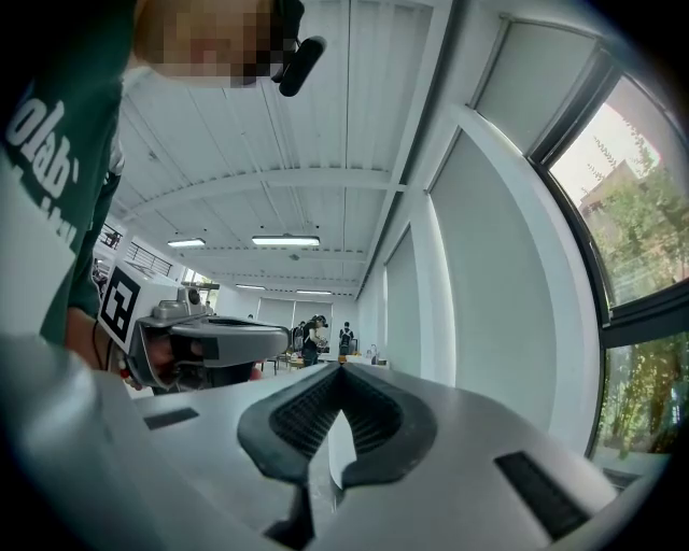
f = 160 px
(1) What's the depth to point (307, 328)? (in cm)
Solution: I'd say 257.2cm.
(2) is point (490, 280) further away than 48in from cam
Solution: no
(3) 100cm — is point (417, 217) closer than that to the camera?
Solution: no
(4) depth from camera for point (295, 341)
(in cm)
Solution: Roughly 245.6cm from the viewpoint.
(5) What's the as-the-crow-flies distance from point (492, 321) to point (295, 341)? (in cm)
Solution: My estimate is 247.7cm.
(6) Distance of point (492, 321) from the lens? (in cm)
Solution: I'd say 70.0cm.
